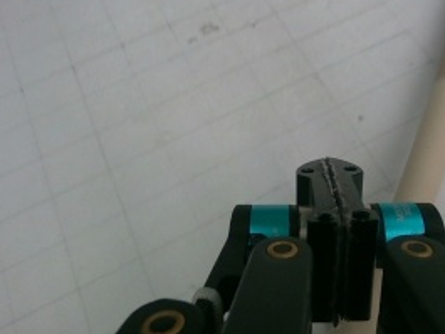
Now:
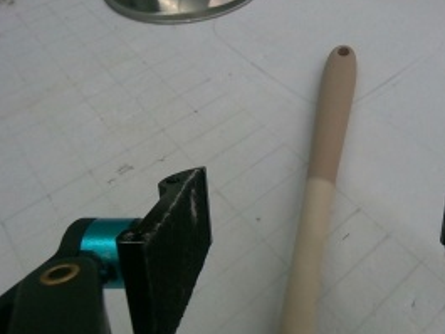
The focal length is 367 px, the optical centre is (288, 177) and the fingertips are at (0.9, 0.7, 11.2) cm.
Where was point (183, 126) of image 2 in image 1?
out of view
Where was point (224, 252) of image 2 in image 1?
[312, 150]
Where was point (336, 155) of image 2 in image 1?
out of view
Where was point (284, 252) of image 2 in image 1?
[388, 164]
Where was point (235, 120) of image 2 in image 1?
out of view
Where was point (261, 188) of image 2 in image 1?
[370, 81]
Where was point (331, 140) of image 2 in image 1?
out of view
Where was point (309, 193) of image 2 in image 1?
[439, 95]
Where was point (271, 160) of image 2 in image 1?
[387, 48]
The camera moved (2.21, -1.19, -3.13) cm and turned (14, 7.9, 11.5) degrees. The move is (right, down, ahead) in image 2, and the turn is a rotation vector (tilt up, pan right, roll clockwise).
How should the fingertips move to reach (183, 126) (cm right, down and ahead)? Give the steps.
Same point in image 1: out of view, so can't triangulate
Depth ~ 22.3 cm
Right of the camera = (x - centre x) * depth / focal length = (183 - 288) * 22.3 / 367 = -6.4 cm
Down from the camera = (y - centre y) * depth / focal length = (126 - 177) * 22.3 / 367 = -3.1 cm
From the fingertips = (right, down, depth) - fingertips = (-6.4, -3.1, 22.3) - (0.9, 0.7, 11.2) = (-7.3, -3.8, 11.1) cm
Between the fingers? no
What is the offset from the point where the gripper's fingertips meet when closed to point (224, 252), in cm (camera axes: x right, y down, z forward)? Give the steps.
Same point in image 1: (312, 150)
Lens distortion: small
Without the rotation = (312, 150) rotated by (-14, -7.9, -11.5) degrees = (265, 241)
Parallax in x = 265 - 224 = 41 px
Pixels from centre = 265 - 288 = -23 px
Depth = (focal length * move right - pixels from centre * move ahead) / parallax = (367 * 2.21 - (-23) * (-3.13)) / 41 = (811.07 - 71.99) / 41 = 739.08 / 41 = 18.0 cm
Right of the camera = (x - centre x) * depth / focal length = (224 - 288) * 18.0 / 367 = -3.1 cm
Down from the camera = (y - centre y) * depth / focal length = (252 - 177) * 18.0 / 367 = 3.7 cm
From the fingertips = (right, down, depth) - fingertips = (-3.1, 3.7, 18.0) - (0.9, 0.7, 11.2) = (-4.0, 3.0, 6.8) cm
Between the fingers? no
